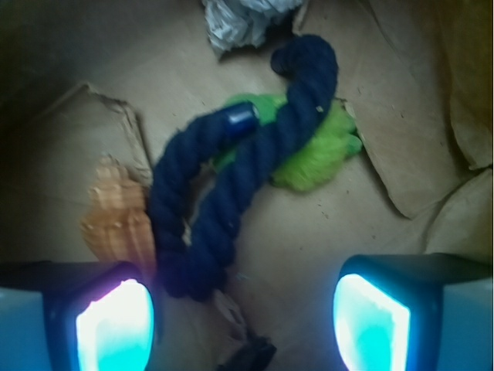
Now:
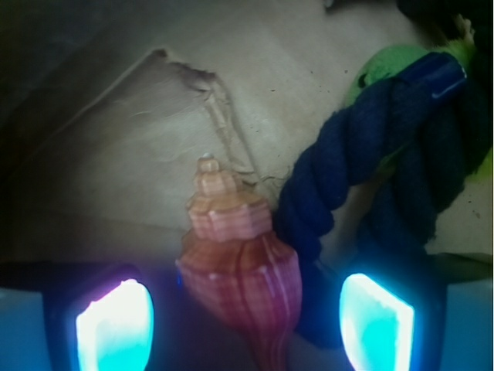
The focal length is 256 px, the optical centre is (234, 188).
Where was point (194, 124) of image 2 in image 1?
[114, 133]
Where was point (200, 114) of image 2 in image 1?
[117, 127]
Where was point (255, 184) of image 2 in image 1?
[149, 177]
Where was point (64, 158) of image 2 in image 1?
[21, 150]
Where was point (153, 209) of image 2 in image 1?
[79, 190]
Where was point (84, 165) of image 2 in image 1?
[34, 156]
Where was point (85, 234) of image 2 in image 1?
[29, 206]
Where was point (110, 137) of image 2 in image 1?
[55, 138]
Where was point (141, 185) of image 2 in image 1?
[72, 174]
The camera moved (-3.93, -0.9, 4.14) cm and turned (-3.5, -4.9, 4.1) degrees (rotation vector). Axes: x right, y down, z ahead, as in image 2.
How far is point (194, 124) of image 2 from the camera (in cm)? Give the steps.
In image 1: (114, 133)
Lens distortion: small
Without the rotation = (114, 133) rotated by (3.5, 4.9, -4.1) degrees = (134, 127)
Disparity in x = 134 - 194 = -60 px
Pixels from centre = 134 - 234 = -100 px
Depth = (focal length * move right - pixels from centre * move ahead) / disparity = (256 * (-3.93) - (-100) * 4.14) / (-60) = (-1006.08 - (-414)) / (-60) = -592.08 / (-60) = 9.9 cm
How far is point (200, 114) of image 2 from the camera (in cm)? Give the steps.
In image 1: (117, 127)
Lens distortion: small
Without the rotation = (117, 127) rotated by (3.5, 4.9, -4.1) degrees = (137, 120)
Disparity in x = 137 - 200 = -63 px
Pixels from centre = 137 - 234 = -97 px
Depth = (focal length * move right - pixels from centre * move ahead) / disparity = (256 * (-3.93) - (-97) * 4.14) / (-63) = (-1006.08 - (-401.58)) / (-63) = -604.5 / (-63) = 9.6 cm
